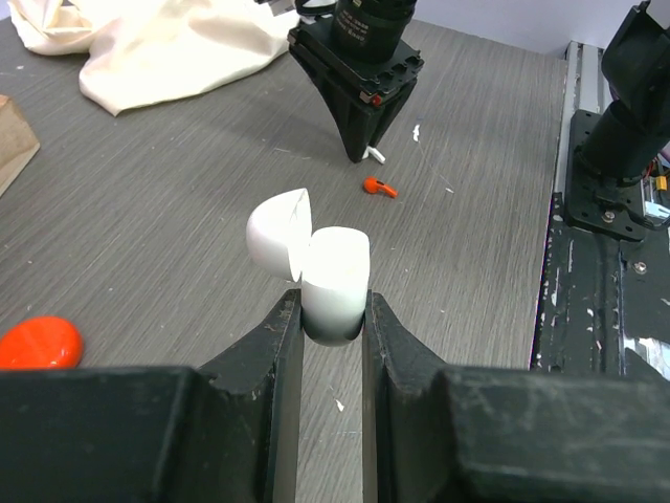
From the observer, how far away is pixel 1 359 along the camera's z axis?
24.3 cm

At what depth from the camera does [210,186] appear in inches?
14.71

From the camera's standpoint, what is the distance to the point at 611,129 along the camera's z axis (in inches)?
15.03

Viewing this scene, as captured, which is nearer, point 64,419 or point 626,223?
point 64,419

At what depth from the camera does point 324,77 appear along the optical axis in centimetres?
34.7

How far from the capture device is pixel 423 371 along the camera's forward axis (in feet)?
0.254

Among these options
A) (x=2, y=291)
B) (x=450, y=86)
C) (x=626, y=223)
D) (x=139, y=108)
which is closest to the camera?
(x=2, y=291)

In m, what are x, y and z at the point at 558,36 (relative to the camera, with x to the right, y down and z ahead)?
(0.344, -0.334, 0.624)

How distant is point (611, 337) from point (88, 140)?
0.493m

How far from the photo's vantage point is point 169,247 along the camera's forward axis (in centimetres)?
32.8

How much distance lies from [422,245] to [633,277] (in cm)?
18.2

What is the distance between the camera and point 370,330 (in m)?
0.109

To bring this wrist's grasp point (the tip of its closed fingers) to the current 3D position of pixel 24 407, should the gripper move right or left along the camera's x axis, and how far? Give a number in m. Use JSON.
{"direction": "left", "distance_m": 0.022}

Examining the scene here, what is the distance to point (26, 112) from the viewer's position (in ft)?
1.361

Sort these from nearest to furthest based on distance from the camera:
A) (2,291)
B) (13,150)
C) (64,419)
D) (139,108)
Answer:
(64,419) < (2,291) < (13,150) < (139,108)

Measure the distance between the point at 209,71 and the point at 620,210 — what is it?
45.1 centimetres

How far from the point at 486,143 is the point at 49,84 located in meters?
0.486

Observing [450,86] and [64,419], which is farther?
[450,86]

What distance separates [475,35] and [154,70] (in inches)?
19.34

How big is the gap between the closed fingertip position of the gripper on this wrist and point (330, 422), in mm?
140

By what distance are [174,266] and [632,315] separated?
363mm

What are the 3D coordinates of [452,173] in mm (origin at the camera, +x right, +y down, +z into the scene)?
(118, -80, 412)

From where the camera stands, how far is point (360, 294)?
0.120 meters

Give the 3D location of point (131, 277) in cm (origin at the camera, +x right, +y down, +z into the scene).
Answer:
(-15.4, 1.8, 30.9)

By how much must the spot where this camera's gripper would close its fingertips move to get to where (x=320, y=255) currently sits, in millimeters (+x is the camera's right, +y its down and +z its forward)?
(-2, -16, -22)

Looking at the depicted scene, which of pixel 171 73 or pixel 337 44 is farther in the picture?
pixel 171 73

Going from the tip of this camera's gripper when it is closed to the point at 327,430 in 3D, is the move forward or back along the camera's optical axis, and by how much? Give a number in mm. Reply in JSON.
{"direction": "forward", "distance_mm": 104}
